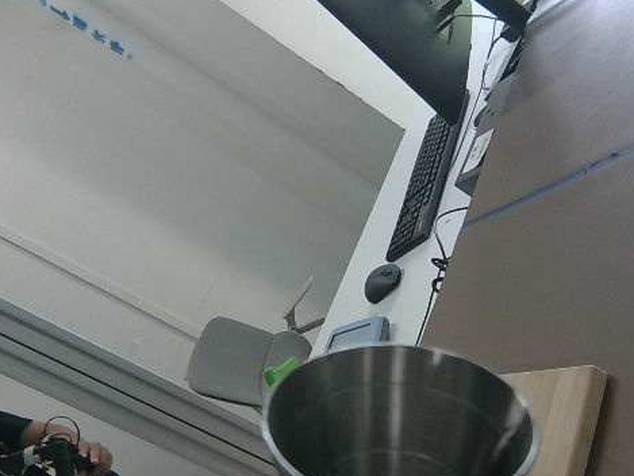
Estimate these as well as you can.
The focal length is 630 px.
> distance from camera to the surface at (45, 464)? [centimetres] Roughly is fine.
115
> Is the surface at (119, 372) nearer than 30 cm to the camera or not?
no
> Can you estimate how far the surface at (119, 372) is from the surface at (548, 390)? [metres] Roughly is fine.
0.40
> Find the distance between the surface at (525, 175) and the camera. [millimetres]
794
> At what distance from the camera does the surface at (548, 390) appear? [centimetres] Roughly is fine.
52
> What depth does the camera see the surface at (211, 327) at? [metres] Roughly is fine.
2.23
